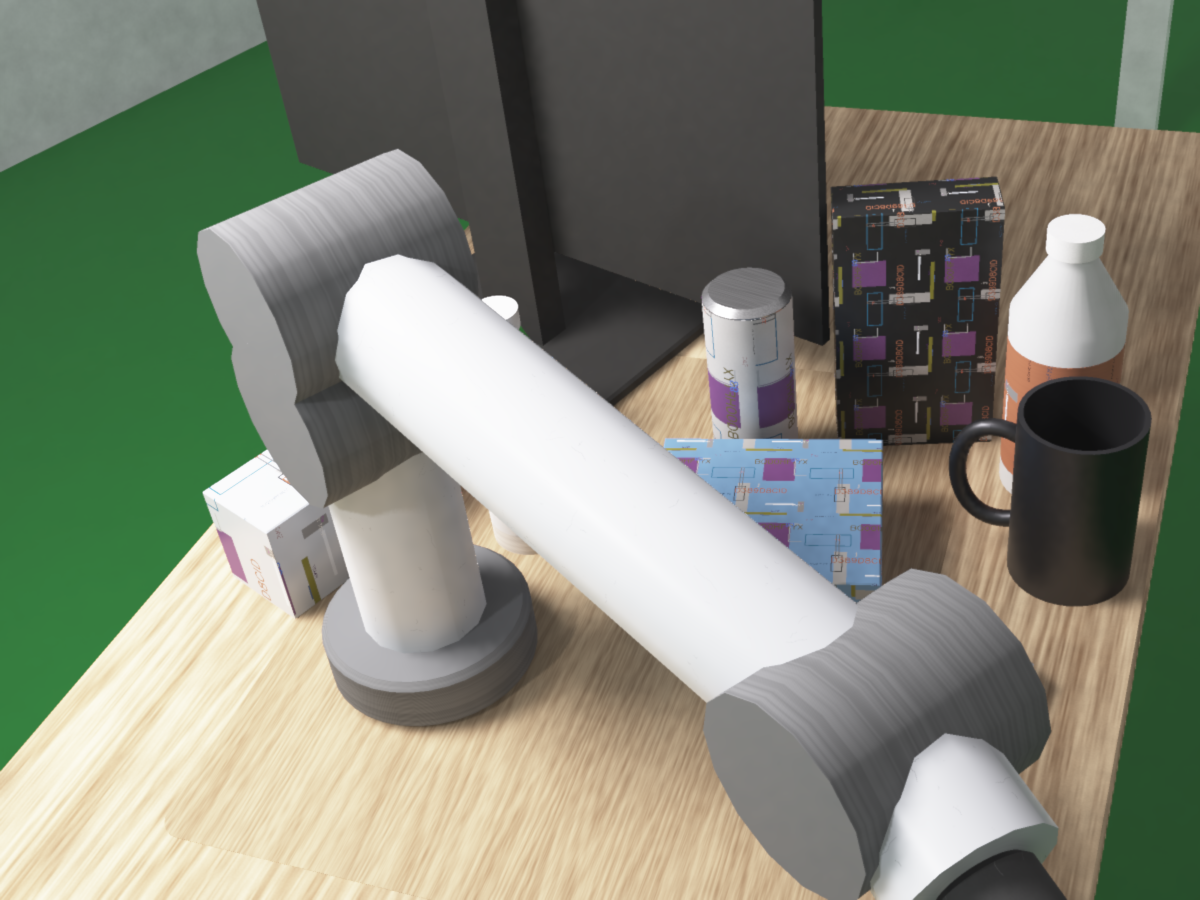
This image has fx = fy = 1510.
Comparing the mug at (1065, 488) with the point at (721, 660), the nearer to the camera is the point at (721, 660).
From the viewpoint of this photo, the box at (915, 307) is ninety centimetres away.
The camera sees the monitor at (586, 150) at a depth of ninety-eight centimetres.
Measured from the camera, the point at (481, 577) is eighty-six centimetres away.
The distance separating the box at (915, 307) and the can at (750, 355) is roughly eleven centimetres.
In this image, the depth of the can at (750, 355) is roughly eighty-eight centimetres.
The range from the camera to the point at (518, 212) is one hundred two centimetres.
